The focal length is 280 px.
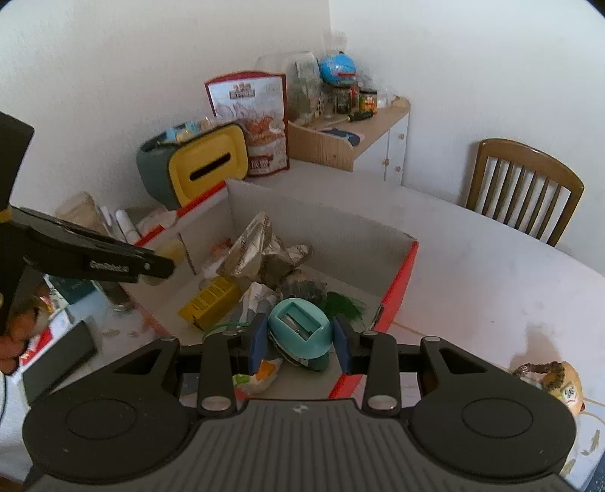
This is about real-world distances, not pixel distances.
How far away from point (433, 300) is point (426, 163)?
0.92m

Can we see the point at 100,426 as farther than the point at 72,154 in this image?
No

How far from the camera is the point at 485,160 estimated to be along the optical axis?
0.79 metres

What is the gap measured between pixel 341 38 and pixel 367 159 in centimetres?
65.3

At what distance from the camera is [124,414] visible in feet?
0.15

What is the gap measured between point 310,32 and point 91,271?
1077 millimetres

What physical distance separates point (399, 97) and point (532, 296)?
91.3 cm

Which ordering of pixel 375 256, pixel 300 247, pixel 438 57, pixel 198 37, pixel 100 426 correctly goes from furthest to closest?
pixel 438 57 > pixel 198 37 > pixel 300 247 > pixel 375 256 > pixel 100 426

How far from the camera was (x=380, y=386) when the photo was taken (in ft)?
0.21

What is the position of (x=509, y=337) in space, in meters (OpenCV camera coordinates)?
(0.274, 0.110, 0.284)

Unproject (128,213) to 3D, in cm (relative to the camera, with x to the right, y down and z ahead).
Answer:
(-38.4, -8.9, 54.8)

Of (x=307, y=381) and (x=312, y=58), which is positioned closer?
(x=307, y=381)

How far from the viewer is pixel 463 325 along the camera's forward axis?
30.9cm

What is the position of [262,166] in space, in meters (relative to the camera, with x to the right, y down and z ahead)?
(-0.081, -0.188, 0.590)

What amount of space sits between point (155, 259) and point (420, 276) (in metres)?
0.34

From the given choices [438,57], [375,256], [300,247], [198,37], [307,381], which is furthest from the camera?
[438,57]

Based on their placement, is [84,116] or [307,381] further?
[84,116]

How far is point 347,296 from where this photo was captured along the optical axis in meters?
0.36

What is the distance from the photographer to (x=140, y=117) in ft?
1.60

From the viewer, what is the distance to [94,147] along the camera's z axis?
1.398ft

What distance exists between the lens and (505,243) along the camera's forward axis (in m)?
0.41

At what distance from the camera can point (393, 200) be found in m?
0.52

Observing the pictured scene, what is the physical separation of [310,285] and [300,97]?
657mm
